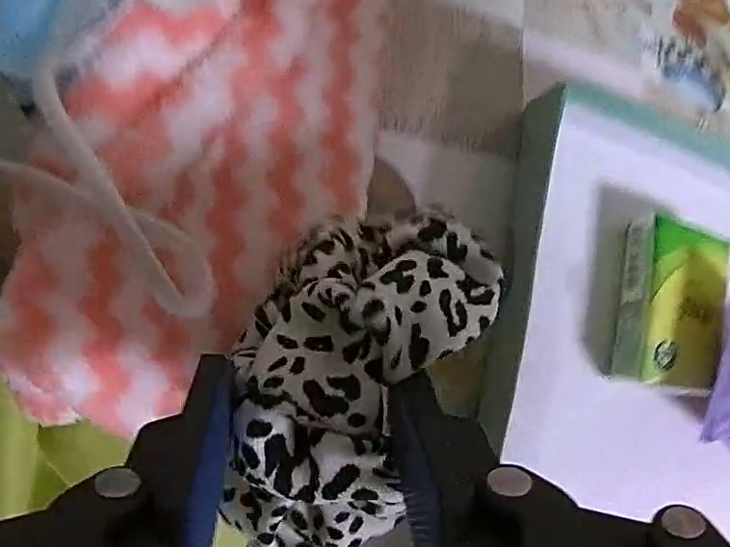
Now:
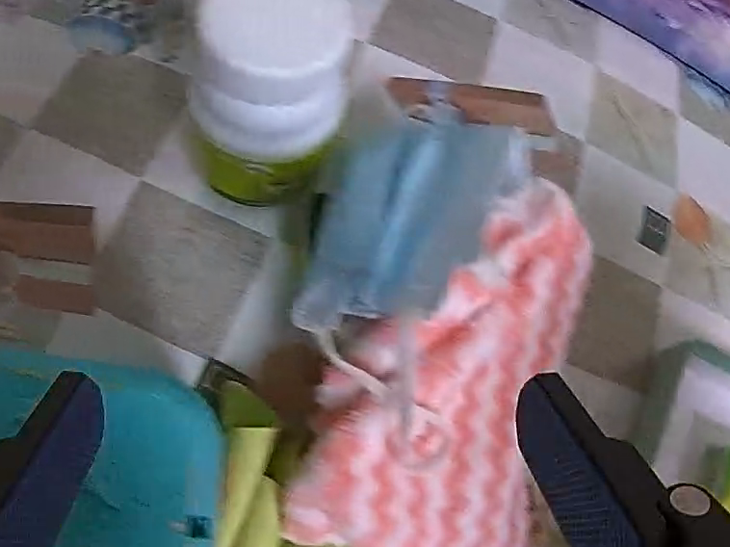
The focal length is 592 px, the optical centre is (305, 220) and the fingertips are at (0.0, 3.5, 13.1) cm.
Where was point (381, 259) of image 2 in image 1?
[27, 14]
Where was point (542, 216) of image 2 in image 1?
out of view
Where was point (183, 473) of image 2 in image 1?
out of view
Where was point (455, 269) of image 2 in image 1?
out of view
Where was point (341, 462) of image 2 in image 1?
[27, 300]
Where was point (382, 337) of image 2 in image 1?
[55, 121]
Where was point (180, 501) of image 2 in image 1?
out of view
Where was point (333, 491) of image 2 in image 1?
[20, 341]
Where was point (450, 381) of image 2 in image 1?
[165, 164]
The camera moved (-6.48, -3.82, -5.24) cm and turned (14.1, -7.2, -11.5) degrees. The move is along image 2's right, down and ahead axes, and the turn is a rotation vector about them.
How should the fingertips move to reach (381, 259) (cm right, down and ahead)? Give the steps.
Match in image 1: (27, 14)
Lens distortion: too large to triangulate
Estimated depth ≈ 18.4 cm
Right of the camera = (x - centre x) · depth / focal length = (381 - 305) · 18.4 / 592 = 2.4 cm
Down from the camera = (y - centre y) · depth / focal length = (259 - 220) · 18.4 / 592 = 1.2 cm
Offset = (right, down, depth) - fingertips = (2.4, 1.2, 18.4) - (0.0, 3.5, 13.1) = (2.4, -2.3, 5.3) cm
Between the fingers? no
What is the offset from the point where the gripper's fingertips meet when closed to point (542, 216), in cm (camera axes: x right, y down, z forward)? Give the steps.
Match in image 1: out of view, so can't triangulate
Estimated depth ≈ 20.4 cm
Right of the camera ≈ 8.7 cm
Down from the camera ≈ -0.2 cm
Offset = (right, down, depth) - fingertips = (8.7, -0.2, 20.4) - (0.0, 3.5, 13.1) = (8.7, -3.7, 7.3) cm
Between the fingers? no
